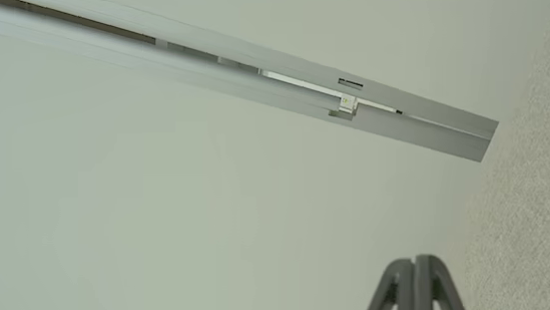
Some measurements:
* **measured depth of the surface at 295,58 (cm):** 73.5
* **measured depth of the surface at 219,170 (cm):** 83.6
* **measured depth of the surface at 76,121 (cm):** 83.6
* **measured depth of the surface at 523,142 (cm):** 33.8
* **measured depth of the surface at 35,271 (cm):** 98.6
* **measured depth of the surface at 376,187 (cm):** 80.8
